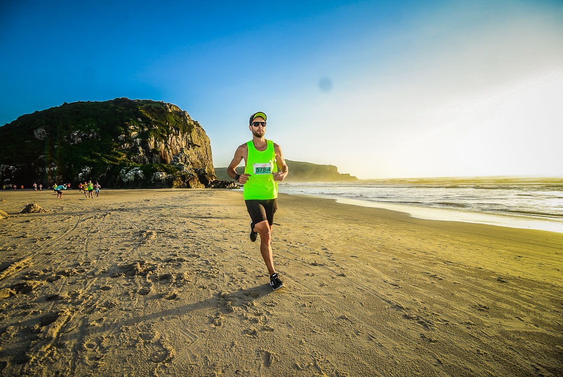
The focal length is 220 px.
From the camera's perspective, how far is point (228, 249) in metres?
5.58

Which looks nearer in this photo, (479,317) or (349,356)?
(349,356)

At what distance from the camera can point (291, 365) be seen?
204cm

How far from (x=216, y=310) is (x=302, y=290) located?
135cm

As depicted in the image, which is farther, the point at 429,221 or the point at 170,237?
the point at 429,221

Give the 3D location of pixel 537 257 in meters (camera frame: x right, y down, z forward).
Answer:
(6.17, 1.66, 5.35)

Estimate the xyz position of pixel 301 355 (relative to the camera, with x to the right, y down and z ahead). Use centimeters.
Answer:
(20, 163, 217)

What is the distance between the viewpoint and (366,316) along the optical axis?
286 cm

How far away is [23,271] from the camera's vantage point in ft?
12.3

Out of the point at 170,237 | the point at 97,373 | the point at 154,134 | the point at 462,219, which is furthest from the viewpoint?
the point at 154,134

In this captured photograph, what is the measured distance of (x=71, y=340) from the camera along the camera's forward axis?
7.27ft

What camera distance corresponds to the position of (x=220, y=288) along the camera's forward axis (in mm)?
3514

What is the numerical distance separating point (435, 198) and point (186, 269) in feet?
77.3

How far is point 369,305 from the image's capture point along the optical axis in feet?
10.2

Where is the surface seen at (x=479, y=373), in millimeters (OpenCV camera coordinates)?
(1787, 1669, 2000)

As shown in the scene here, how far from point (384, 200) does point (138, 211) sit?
19606 millimetres

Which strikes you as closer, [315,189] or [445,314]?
[445,314]

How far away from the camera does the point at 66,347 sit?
2.13m

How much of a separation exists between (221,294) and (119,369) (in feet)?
4.95

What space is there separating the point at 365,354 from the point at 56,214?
44.1ft

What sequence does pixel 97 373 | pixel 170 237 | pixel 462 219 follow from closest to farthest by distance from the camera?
pixel 97 373 → pixel 170 237 → pixel 462 219

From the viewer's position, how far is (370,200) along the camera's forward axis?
20859mm

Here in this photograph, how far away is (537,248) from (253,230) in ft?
25.6
